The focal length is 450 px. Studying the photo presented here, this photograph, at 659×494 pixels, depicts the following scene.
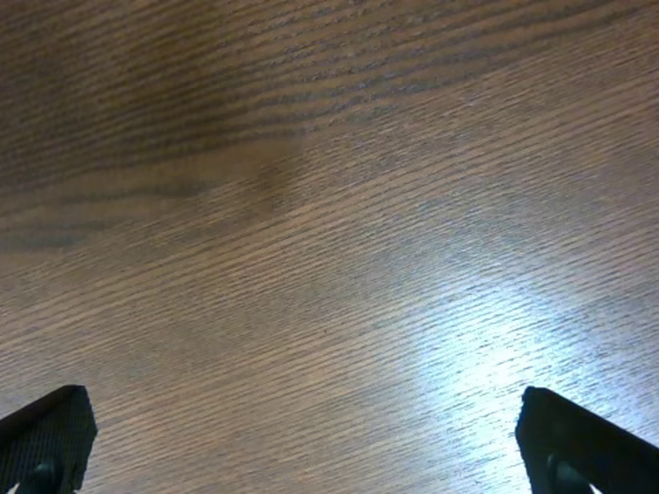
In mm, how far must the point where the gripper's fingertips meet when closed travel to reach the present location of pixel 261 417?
101

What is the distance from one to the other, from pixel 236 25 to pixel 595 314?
0.594 ft

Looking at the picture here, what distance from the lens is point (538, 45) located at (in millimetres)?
167

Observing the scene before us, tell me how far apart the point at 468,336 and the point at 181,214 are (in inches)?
4.92

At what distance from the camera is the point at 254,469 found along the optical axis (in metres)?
0.190

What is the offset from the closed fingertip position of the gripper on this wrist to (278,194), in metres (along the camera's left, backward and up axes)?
(0.013, -0.073, 0.054)

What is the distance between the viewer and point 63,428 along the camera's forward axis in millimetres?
81

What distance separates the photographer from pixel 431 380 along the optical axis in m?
0.189

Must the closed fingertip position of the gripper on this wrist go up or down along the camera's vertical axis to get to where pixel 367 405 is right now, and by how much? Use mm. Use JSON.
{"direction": "down", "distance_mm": 32}

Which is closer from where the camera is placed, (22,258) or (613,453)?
(613,453)

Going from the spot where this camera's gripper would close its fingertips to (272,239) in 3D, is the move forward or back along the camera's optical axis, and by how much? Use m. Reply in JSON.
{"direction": "forward", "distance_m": 0.077}

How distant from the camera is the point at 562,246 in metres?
0.183

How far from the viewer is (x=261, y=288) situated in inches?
6.88

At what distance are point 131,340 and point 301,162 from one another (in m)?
0.098

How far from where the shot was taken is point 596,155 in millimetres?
177

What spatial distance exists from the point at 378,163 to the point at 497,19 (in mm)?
66

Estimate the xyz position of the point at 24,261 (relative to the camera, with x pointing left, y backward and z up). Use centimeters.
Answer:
(11.8, -16.4, -0.6)

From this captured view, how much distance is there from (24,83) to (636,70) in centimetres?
22.5

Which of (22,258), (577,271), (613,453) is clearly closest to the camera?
(613,453)

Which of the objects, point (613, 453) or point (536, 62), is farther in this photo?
point (536, 62)

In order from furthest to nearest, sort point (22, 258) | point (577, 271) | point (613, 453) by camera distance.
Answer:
point (577, 271) → point (22, 258) → point (613, 453)

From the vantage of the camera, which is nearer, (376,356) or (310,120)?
(310,120)

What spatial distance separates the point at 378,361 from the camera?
7.29 inches

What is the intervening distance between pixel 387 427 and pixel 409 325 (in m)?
0.046

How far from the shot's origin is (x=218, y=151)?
163mm

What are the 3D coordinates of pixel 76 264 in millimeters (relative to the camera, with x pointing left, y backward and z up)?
(98, -166, -7)

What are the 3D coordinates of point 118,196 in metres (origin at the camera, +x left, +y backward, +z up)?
(0.080, -0.163, 0.019)
